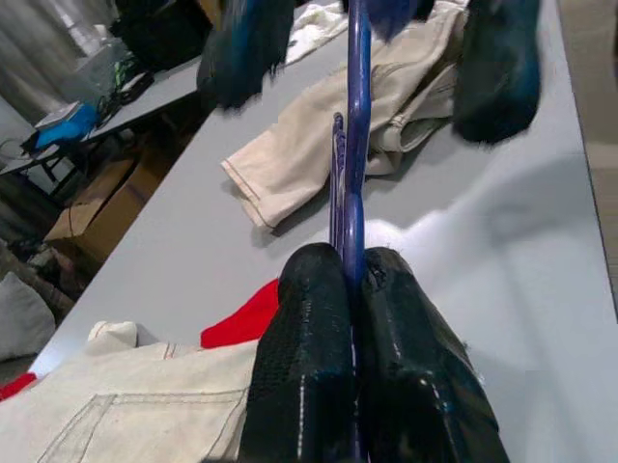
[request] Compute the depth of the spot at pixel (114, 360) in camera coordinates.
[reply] about 35.3 cm
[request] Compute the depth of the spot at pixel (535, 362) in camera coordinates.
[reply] about 26.2 cm
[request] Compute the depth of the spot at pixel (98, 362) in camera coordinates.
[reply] about 35.7 cm
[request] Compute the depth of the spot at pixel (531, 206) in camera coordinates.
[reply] about 34.3 cm
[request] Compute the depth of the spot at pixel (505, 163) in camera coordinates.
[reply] about 39.0 cm
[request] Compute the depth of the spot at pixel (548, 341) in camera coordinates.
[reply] about 26.6 cm
